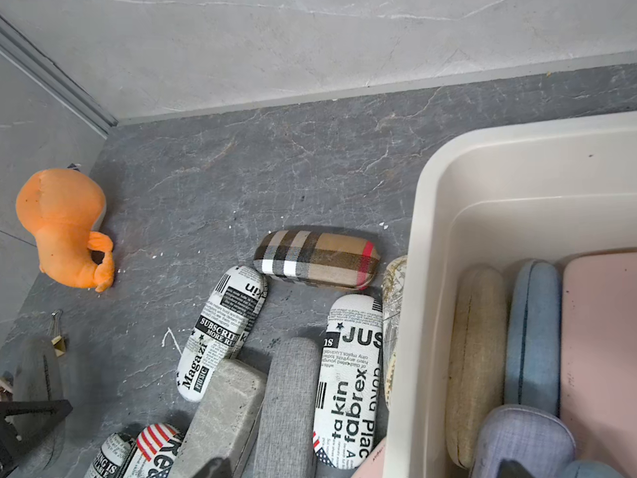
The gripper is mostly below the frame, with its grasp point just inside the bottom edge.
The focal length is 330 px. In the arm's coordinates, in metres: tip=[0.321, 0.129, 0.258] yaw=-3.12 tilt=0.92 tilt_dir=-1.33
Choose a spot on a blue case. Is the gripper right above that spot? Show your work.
Blue case: at (531, 379)
Where the gripper would land: (410, 464)
Error right in the image ≈ 0.078 m
Error up in the image ≈ 0.051 m
Image right, in the arm's axes = (cos(yaw), sin(yaw)) = (cos(-3.12), sin(-3.12)) = (-1.000, -0.022)
Image up, in the arm's axes = (-sin(yaw), cos(yaw)) = (0.022, -1.000)
Move = error right × image right + error up × image up = 0.078 × (-1.000, -0.022) + 0.051 × (0.022, -1.000) = (-0.077, -0.053) m
New position = tip + move = (0.321, 0.129) + (-0.077, -0.053) = (0.244, 0.076) m
Length of the move = √((-0.077)² + (-0.053)²) = 0.093 m
Lined up (within 0.02 m)? 0.093 ≥ 0.02, so no
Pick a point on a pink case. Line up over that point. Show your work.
Pink case: at (620, 388)
Where the gripper would land: (410, 464)
Error right in the image ≈ 0.134 m
Error up in the image ≈ 0.044 m
Image right, in the arm's axes = (cos(yaw), sin(yaw)) = (cos(-3.12), sin(-3.12)) = (-1.000, -0.022)
Image up, in the arm's axes = (-sin(yaw), cos(yaw)) = (0.022, -1.000)
Move = error right × image right + error up × image up = 0.134 × (-1.000, -0.022) + 0.044 × (0.022, -1.000) = (-0.133, -0.047) m
New position = tip + move = (0.321, 0.129) + (-0.133, -0.047) = (0.188, 0.082) m
Length of the move = √((-0.133)² + (-0.047)²) = 0.141 m
Lined up to begin with (within 0.02 m)? 0.141 ≥ 0.02, so no
